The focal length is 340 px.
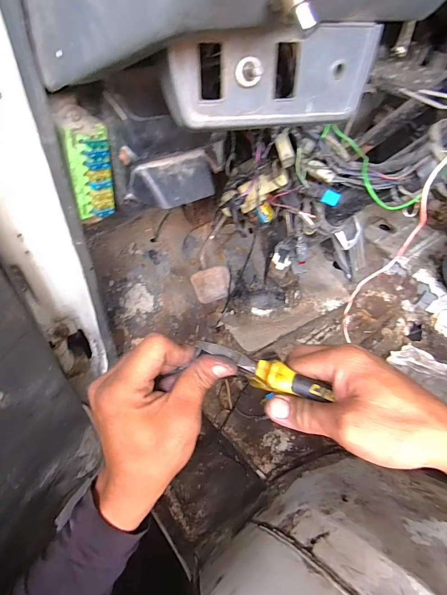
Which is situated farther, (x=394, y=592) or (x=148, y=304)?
(x=148, y=304)

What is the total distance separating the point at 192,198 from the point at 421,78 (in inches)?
11.50

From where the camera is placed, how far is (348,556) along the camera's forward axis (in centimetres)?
26.1

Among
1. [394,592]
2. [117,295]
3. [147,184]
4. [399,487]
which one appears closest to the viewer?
[394,592]

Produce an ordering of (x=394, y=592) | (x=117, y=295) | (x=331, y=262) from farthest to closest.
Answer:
(x=331, y=262)
(x=117, y=295)
(x=394, y=592)

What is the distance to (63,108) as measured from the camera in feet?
0.985

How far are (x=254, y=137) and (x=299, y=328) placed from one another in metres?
0.389

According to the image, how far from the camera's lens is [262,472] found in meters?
0.495

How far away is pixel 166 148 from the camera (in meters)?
0.310

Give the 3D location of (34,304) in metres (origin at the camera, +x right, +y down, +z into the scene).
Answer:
(-0.235, 0.009, 0.418)

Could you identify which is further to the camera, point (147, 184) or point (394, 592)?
point (147, 184)

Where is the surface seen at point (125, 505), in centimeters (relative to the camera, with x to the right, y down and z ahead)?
(-7.1, 15.2, 24.5)

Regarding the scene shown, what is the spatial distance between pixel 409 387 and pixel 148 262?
0.498m

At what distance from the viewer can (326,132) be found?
0.368 meters

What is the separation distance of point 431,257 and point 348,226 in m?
0.294

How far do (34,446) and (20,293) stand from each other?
172 millimetres

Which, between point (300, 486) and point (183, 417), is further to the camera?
point (300, 486)

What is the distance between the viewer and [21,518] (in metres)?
0.351

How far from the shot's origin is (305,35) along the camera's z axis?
0.670 feet

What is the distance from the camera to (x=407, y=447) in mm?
208

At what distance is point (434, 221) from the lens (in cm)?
102.0

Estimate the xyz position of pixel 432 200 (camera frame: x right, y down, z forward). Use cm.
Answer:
(67.8, -31.5, 109.1)

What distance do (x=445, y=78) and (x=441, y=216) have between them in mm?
840
